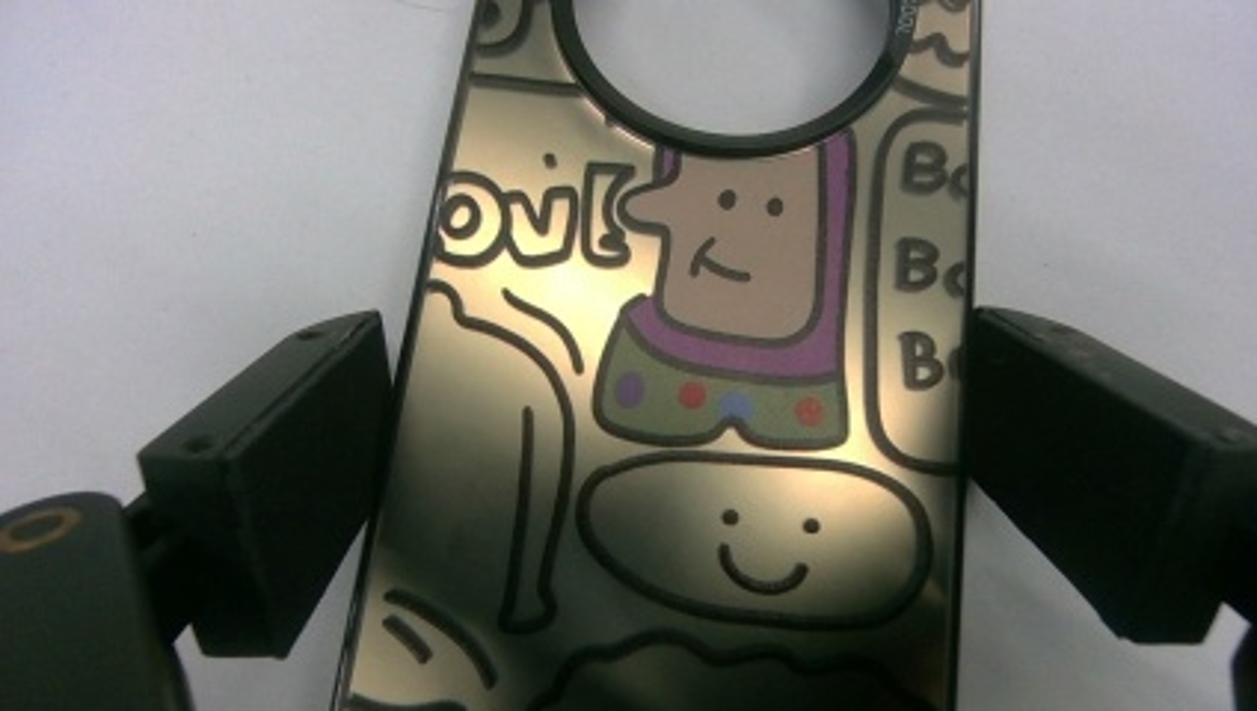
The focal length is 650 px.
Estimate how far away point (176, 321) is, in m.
0.101
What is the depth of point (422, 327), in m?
0.082
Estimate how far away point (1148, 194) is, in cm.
10.7
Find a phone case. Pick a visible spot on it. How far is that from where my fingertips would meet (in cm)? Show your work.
Where the fingertips would meet: pixel (678, 392), depth ≈ 11.2 cm
Phone case: pixel (665, 528), depth ≈ 7.6 cm
Ahead = object depth - fingertip depth = 7.6 - 11.2 = -3.6 cm
Right of the fingertips ≈ -0.4 cm
Down from the fingertips ≈ 1.4 cm
Straight-line distance = sqrt(ahead^2 + right^2 + down^2) = sqrt((-3.6)^2 + (-0.4)^2 + 1.4^2) = 3.9 cm
